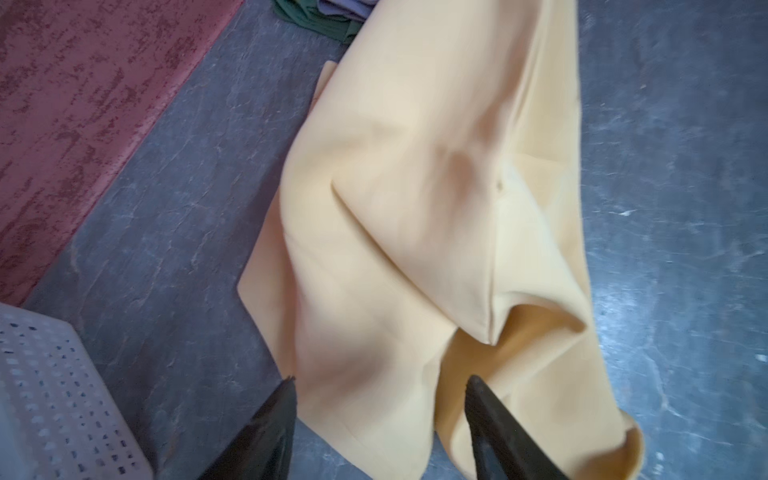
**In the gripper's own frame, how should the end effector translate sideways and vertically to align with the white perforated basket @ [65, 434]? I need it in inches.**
The gripper should go 9.1 inches to the left and 4.8 inches down.

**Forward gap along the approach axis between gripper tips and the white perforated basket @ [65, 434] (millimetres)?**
Roughly 53 millimetres ahead of the tips.

